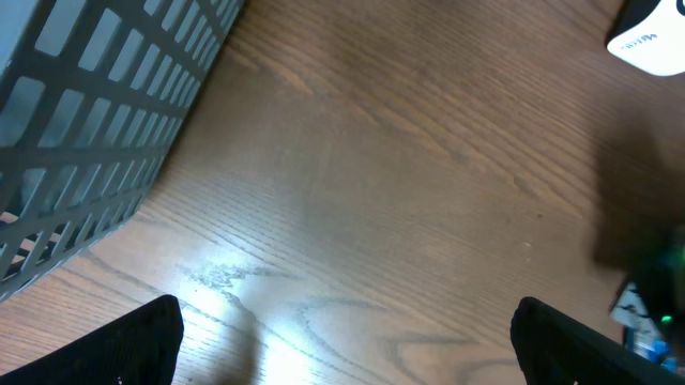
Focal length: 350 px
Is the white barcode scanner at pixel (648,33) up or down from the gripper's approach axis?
up

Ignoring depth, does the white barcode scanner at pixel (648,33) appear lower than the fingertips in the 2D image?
no

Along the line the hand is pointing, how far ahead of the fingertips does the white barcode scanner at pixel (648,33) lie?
31.5 cm

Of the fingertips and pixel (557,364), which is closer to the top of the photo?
the fingertips

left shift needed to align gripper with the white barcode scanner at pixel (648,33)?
no

